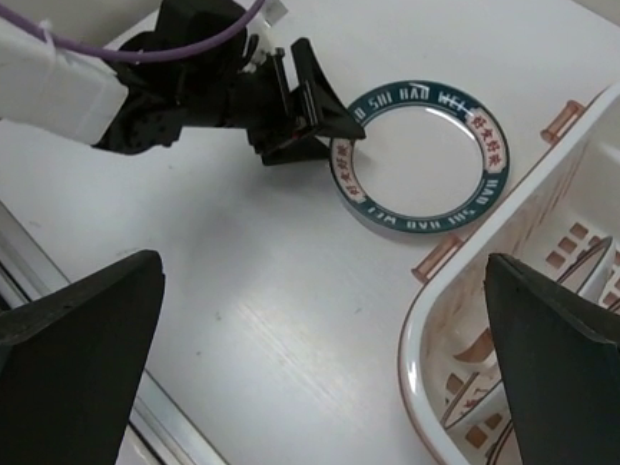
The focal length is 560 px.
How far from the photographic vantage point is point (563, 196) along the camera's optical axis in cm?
55.3

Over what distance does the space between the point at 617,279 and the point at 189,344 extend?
17.07 inches

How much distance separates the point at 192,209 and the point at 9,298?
210 millimetres

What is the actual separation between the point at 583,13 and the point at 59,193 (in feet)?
2.29

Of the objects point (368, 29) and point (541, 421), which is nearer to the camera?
point (541, 421)

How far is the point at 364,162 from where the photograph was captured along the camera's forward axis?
0.63m

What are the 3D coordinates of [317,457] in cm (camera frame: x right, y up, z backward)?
(0.7, -20.2, -52.2)

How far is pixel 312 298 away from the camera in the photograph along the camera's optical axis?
1.906 ft

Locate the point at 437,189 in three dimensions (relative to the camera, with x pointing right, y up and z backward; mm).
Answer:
(140, 47, -610)

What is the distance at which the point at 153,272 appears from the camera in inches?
5.77

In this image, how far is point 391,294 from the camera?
1.887ft

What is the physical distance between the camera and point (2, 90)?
0.35 metres

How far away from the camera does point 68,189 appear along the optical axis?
2.170ft

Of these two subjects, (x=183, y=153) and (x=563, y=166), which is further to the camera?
(x=183, y=153)

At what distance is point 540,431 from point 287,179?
545mm

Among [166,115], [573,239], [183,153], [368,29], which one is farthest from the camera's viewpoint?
[368,29]

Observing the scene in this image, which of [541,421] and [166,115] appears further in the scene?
[166,115]

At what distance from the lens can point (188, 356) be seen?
56.9 cm

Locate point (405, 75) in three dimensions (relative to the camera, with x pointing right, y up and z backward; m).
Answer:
(0.120, 0.197, -0.684)

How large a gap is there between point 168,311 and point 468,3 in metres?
0.55

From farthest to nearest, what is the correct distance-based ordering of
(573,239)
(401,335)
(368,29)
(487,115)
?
(368,29) → (487,115) → (573,239) → (401,335)

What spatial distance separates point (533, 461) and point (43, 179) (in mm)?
670

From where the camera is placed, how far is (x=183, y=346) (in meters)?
0.57
